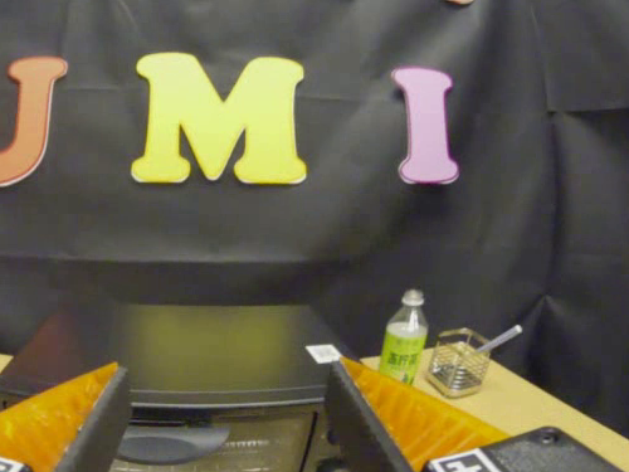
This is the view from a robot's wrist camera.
Is distance camera to the spot at pixel column 107, row 72 smaller than 41 in?
yes
Estimate depth: the spot at pixel column 123, row 122. Answer in inches. No need to be exact. Tell me briefly.
Close to 27 in.
How far is the spot at pixel column 528, row 379 to the spot at pixel column 330, row 34, in inches? No need to be exact. Answer in a sentence.
I get 47 in.
please estimate depth for the spot at pixel column 502, row 233
Answer in inches. No need to be exact. Tell me briefly.
Close to 37 in.
